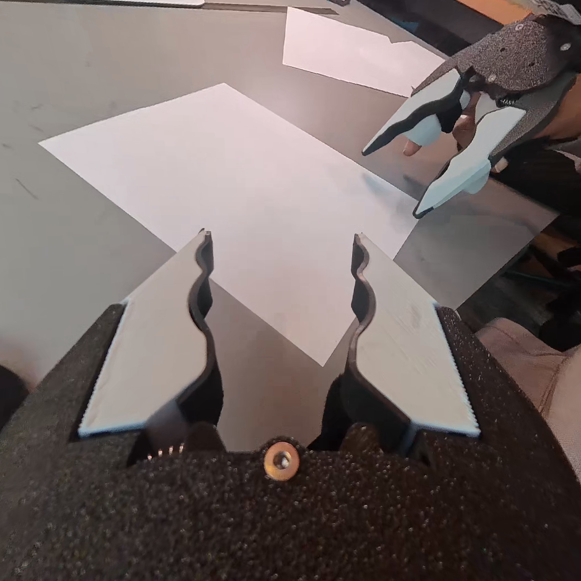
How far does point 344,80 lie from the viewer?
43.6 centimetres

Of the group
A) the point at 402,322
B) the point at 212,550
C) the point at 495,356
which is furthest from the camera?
the point at 495,356

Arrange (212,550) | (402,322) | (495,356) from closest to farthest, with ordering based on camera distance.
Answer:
(212,550), (402,322), (495,356)

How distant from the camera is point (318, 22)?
0.55 metres

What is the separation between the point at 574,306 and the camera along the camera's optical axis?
1.14 m

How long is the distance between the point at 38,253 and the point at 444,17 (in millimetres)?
872

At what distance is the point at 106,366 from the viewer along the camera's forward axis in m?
0.07

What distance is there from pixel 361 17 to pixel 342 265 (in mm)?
731

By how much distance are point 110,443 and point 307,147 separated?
32.4 centimetres

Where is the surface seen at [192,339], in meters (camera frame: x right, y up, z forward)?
(-0.026, -0.012, 0.081)

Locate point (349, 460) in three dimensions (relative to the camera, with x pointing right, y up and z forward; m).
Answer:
(0.010, -0.028, 0.055)

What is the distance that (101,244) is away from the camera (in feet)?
0.66

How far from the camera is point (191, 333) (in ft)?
0.27

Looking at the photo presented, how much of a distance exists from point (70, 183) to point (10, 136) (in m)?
0.07

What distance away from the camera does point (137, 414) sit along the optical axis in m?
0.07

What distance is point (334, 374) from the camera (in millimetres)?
194

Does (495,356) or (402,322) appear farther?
(495,356)

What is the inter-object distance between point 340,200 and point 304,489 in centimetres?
26.6

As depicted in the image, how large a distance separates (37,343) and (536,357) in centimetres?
34.9

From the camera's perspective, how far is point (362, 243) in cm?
12.5

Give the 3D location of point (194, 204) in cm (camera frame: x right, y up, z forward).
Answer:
(-7.8, 7.1, 24.0)

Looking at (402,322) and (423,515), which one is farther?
(402,322)

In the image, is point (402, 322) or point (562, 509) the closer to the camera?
point (562, 509)
